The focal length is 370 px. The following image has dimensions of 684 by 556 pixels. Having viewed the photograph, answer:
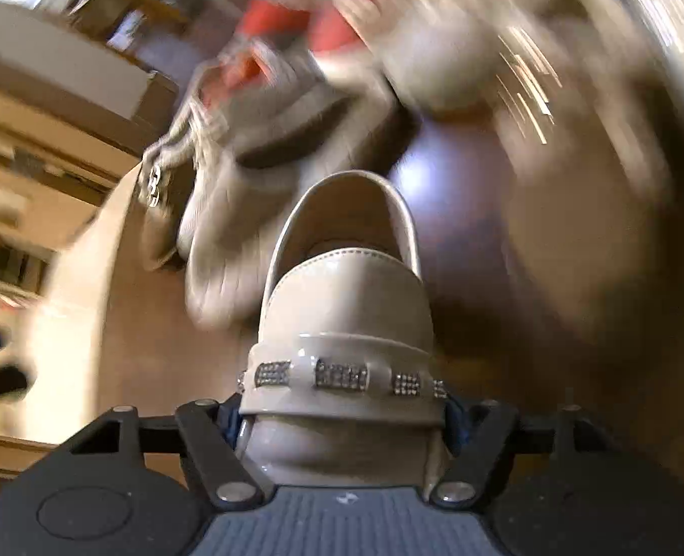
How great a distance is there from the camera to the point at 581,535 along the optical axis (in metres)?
0.037

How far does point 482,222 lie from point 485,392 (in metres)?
0.116

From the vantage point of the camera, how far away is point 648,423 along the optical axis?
15.1 centimetres

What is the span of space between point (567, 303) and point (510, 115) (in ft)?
0.496

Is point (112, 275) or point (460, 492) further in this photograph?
point (112, 275)

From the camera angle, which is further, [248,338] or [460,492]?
[248,338]

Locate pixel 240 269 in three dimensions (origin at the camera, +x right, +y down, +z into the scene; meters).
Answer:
(-0.095, -0.008, 0.345)

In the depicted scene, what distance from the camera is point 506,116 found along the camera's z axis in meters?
0.256

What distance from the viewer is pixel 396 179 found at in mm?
306

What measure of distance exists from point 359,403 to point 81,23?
1.453 metres

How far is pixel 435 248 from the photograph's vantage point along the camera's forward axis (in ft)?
0.881

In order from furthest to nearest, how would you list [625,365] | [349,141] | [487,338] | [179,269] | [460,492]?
[179,269]
[349,141]
[487,338]
[625,365]
[460,492]

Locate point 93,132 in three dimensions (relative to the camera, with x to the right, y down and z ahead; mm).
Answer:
(-534, -318, 641)

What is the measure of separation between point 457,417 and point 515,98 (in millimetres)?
263

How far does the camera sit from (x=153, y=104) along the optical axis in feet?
2.452

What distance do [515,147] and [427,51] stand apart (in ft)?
0.339

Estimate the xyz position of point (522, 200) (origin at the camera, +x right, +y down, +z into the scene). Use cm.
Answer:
(12.4, -5.4, 23.5)

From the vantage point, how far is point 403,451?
0.282ft

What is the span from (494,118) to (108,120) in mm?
778

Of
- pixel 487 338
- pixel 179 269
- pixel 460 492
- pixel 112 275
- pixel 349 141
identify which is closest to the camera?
pixel 460 492

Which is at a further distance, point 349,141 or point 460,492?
point 349,141

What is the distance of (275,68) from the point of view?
349 millimetres

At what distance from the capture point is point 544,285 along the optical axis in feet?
0.701
